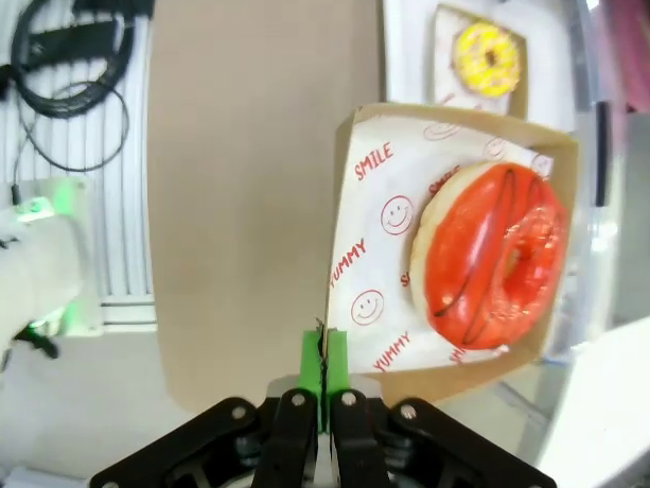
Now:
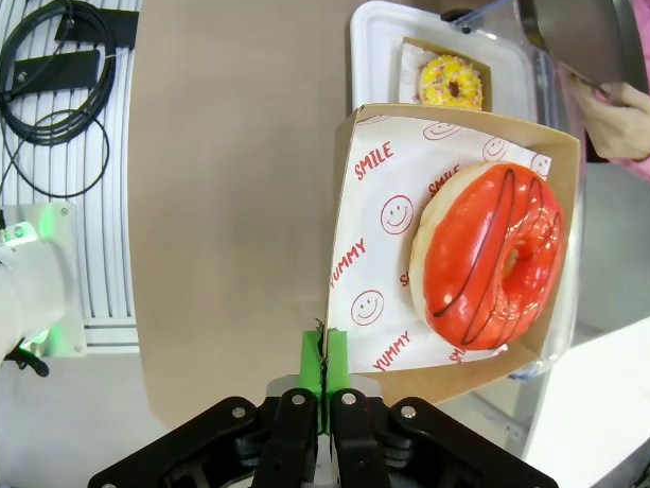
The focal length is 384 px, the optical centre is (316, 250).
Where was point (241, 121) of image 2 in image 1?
[268, 87]
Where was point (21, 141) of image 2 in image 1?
[37, 115]
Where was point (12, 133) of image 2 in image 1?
[27, 106]
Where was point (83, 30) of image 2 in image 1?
[100, 0]
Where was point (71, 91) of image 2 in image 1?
[88, 62]
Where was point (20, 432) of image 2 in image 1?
[36, 412]
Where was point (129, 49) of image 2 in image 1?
[148, 18]
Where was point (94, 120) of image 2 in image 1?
[113, 91]
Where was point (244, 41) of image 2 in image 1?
[271, 6]
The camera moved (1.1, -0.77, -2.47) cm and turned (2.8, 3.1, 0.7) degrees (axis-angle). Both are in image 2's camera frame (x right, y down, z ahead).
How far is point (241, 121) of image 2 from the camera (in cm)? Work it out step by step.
Same point in image 1: (268, 87)
Lens distortion: too large to triangulate
Estimated depth ≈ 40.6 cm
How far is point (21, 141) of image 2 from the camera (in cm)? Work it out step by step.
Same point in image 1: (37, 115)
Lens distortion: too large to triangulate
Estimated depth ≈ 43.9 cm
